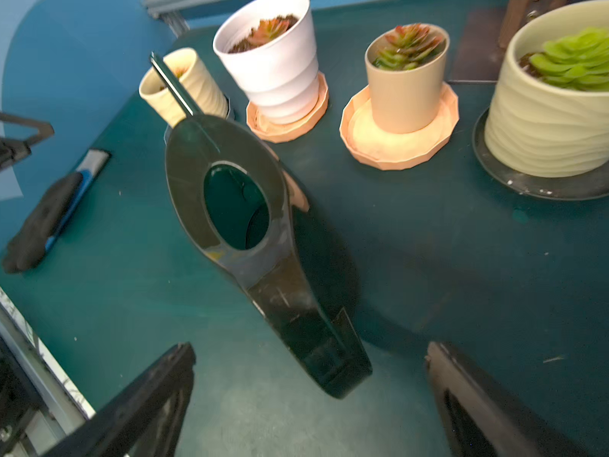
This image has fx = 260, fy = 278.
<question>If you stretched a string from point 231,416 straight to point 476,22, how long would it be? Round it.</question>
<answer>roughly 23 inches</answer>
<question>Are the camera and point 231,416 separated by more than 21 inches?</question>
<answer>no</answer>
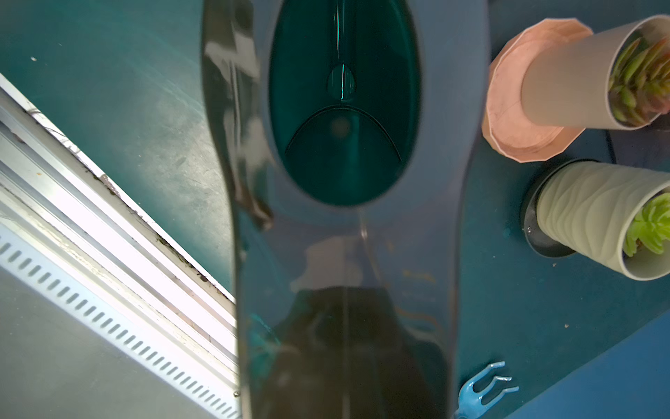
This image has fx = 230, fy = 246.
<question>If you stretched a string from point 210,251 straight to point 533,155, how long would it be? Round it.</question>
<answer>roughly 16 inches</answer>
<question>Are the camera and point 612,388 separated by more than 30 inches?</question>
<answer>no</answer>
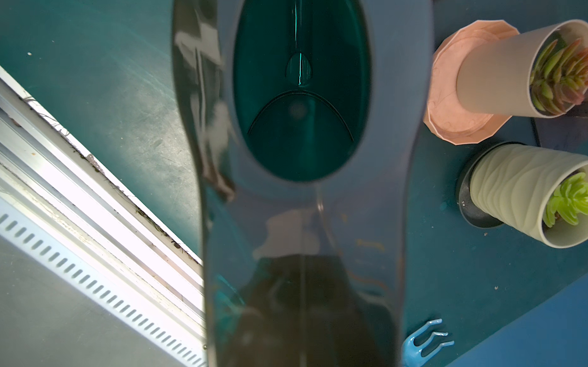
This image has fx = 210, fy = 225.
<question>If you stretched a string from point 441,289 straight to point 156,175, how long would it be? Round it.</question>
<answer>roughly 20 inches</answer>
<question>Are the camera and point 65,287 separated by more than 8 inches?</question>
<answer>yes</answer>
